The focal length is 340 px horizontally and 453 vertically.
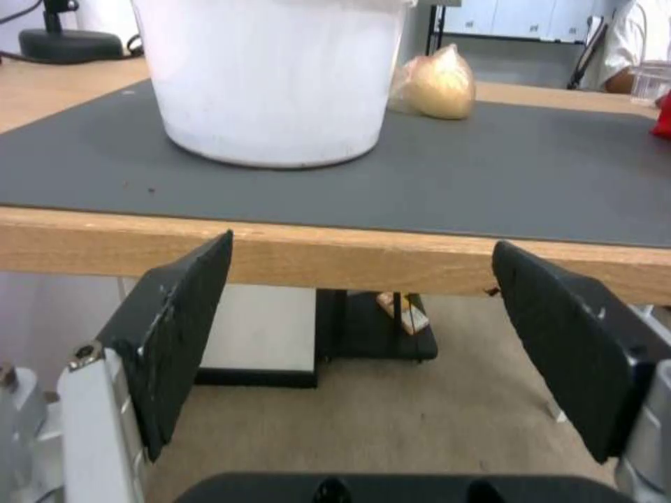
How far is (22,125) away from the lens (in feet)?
0.934

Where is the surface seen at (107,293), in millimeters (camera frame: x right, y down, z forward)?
(-642, 87, 960)

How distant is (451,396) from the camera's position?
1126mm

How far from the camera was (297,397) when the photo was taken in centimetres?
108.9

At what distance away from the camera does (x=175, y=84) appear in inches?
8.94

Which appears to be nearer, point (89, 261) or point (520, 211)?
point (89, 261)

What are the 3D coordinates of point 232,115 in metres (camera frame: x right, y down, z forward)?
(-0.066, -0.068, 0.224)

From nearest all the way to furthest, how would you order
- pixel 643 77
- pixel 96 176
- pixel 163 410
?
1. pixel 163 410
2. pixel 96 176
3. pixel 643 77

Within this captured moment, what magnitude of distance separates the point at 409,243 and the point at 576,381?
0.107 m

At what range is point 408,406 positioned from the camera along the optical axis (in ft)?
3.562

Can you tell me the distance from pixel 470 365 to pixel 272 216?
1223 mm

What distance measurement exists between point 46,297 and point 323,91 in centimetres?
111.2

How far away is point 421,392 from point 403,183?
992 mm

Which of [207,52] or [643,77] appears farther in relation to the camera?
[643,77]

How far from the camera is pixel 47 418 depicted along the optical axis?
3.06 inches

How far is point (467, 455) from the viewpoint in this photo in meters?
0.979

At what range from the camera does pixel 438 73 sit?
0.393 meters

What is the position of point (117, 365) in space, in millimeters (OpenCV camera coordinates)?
(-47, 19, 74)

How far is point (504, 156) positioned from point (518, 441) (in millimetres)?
954

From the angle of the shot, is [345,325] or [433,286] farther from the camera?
[345,325]

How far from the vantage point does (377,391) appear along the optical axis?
44.04 inches

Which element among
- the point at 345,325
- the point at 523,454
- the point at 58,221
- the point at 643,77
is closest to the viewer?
the point at 58,221

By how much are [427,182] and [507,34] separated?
301.2cm
